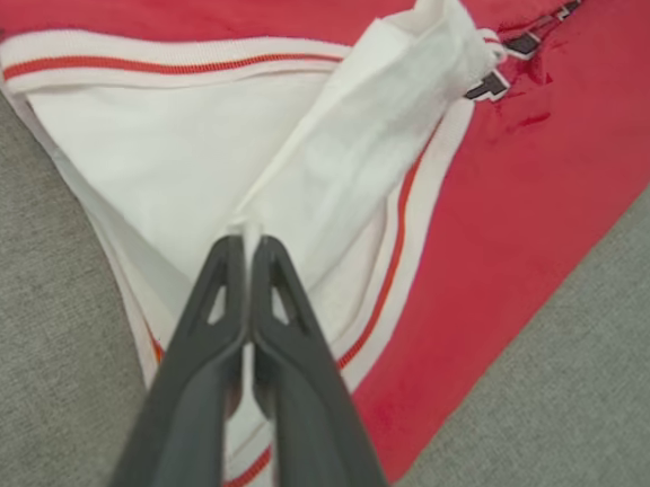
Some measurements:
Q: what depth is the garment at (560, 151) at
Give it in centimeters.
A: Roughly 25.0 cm
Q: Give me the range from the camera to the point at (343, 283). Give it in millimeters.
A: Roughly 176 mm
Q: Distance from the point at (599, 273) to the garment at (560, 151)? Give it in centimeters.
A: Roughly 5.3 cm
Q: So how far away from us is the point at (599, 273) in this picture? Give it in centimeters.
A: Roughly 24.3 cm
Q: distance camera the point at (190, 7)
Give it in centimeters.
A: Roughly 17.4 cm
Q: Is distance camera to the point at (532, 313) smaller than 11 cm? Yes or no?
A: No
